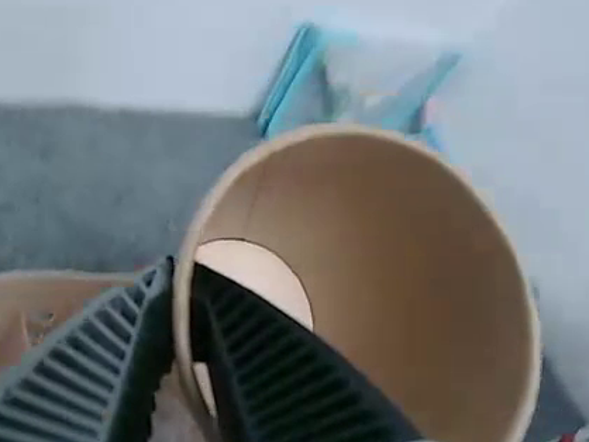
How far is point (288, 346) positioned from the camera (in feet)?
0.34

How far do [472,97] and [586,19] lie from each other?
5.93 inches

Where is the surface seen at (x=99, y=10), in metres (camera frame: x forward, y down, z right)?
(0.485, -0.166, -0.153)

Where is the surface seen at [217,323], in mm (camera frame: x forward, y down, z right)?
(110, 17, -13)

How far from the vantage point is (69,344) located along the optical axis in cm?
10.1

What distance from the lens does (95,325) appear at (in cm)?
10.5

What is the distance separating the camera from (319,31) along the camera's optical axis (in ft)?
2.02

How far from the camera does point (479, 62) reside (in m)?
0.77

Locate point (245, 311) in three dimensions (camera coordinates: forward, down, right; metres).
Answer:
(0.111, 0.016, -0.008)

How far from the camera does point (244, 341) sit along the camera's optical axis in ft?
0.34

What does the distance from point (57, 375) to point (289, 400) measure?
0.03 metres

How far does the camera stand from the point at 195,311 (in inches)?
4.67

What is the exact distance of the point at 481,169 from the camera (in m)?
0.77

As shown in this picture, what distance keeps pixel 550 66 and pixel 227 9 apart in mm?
361

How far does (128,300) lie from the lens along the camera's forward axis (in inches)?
4.44
